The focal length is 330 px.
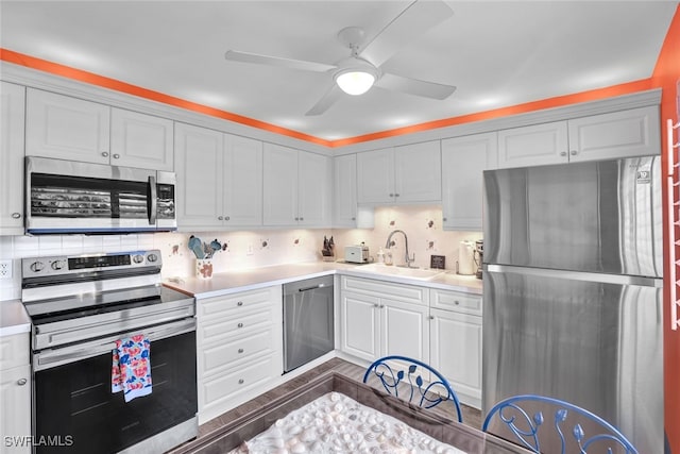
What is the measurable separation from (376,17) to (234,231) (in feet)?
7.24

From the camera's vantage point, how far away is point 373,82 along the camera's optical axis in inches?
68.3

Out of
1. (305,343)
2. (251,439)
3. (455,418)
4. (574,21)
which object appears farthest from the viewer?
(305,343)

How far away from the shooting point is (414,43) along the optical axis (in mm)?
1890

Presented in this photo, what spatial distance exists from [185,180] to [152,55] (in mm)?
888

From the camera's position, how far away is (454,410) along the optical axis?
2.52 m

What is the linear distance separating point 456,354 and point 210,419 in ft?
6.29

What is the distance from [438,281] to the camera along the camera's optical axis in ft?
8.96

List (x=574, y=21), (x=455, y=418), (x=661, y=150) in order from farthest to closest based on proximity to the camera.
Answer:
(x=455, y=418), (x=661, y=150), (x=574, y=21)

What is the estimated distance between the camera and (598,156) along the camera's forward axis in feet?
7.43

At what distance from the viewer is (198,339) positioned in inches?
91.2

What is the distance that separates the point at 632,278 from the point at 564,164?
706 mm

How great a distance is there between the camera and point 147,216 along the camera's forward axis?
233 centimetres

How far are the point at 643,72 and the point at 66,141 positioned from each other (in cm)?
381

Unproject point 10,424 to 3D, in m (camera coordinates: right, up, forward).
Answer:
(-1.60, -0.96, 1.59)

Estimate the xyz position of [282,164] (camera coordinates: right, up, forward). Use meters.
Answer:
(-0.59, 0.64, 3.33)

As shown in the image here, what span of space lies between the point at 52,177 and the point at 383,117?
102 inches

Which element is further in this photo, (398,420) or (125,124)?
(125,124)

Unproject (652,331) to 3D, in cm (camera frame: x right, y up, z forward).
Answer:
(164, -54, 172)

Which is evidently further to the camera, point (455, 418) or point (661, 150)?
point (455, 418)

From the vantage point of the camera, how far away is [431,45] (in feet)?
6.27

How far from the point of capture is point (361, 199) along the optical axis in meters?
3.61
